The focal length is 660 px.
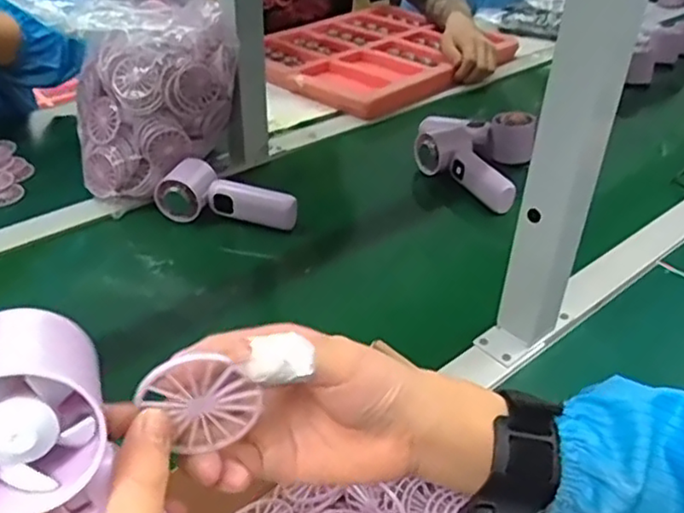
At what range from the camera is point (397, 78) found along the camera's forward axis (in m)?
1.013

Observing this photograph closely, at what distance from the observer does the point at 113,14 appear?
2.307 ft

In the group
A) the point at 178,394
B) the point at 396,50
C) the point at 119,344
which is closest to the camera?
the point at 178,394

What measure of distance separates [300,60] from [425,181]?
385mm

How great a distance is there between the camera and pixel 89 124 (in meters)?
0.759

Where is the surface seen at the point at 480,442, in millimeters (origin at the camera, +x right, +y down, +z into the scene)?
(66, 88, 312)

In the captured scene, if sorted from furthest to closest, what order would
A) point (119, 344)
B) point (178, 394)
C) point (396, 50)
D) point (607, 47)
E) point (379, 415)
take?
point (396, 50) > point (119, 344) > point (607, 47) > point (379, 415) > point (178, 394)

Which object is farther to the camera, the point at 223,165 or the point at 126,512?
the point at 223,165

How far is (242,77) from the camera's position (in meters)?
0.783

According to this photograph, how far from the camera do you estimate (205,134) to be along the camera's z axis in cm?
77.8

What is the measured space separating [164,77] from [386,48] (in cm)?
55.0

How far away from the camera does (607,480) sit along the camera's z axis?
0.295 metres

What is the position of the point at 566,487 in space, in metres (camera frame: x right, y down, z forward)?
(0.104, 0.107, 0.305)

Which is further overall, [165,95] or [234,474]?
[165,95]

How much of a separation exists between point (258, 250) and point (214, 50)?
233 millimetres

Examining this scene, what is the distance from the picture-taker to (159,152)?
0.745 metres

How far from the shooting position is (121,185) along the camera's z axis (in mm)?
742

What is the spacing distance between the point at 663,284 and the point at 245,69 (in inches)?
20.52

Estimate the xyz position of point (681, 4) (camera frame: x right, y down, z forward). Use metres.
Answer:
(0.840, -0.623, 1.624)

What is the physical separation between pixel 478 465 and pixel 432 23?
1.082m

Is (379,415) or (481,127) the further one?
(481,127)

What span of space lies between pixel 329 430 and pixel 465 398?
0.069m

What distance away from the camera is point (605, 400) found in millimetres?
319
